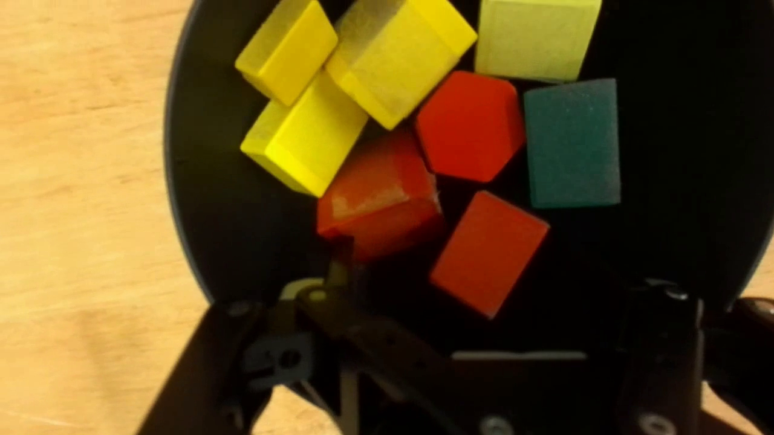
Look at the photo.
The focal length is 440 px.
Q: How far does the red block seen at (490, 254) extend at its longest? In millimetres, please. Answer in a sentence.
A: The real-world length of the red block seen at (490, 254) comes to approximately 36 millimetres.
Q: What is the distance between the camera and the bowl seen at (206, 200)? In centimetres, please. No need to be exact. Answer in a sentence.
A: Seen from the camera, the bowl seen at (206, 200) lies at a depth of 13 centimetres.
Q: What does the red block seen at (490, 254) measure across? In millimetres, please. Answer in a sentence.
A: To fit around the red block seen at (490, 254), the fingers should spread 26 millimetres.
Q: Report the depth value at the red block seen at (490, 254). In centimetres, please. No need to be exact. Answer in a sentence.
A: From the viewpoint of this photo, the red block seen at (490, 254) is 14 centimetres away.
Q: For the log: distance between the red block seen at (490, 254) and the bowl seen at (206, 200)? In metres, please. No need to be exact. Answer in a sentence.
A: The Euclidean distance from the red block seen at (490, 254) to the bowl seen at (206, 200) measures 0.09 metres.
